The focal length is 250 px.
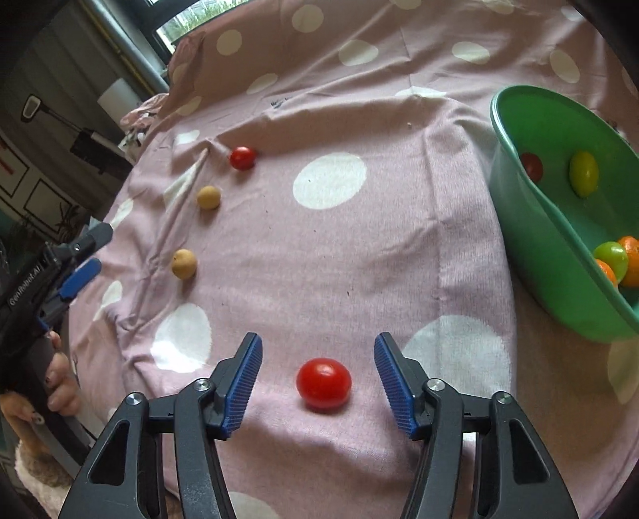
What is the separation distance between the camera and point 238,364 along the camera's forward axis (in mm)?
90

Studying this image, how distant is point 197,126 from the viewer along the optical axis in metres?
0.370

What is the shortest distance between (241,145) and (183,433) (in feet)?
0.962

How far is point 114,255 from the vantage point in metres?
0.279

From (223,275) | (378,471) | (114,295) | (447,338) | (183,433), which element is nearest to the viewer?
(183,433)

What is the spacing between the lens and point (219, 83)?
40.2 centimetres

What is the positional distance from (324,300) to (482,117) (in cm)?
23.7

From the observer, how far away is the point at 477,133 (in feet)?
0.492

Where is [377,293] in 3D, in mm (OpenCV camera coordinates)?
(37, 12, 152)

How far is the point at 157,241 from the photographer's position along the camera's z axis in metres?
0.205

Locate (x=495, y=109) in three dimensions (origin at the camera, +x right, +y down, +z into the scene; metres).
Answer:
(0.102, -0.095, 0.090)

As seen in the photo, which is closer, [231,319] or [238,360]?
[238,360]

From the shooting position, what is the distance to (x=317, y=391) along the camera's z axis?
117 millimetres

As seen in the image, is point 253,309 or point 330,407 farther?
point 253,309

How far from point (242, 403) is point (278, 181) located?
204 millimetres

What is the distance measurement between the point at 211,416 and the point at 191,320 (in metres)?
0.147

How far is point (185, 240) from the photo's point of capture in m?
0.228

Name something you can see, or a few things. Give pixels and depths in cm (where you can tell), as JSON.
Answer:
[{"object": "green bowl", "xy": [539, 224]}, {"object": "spotted cloth", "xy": [399, 248], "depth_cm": 15.2}]
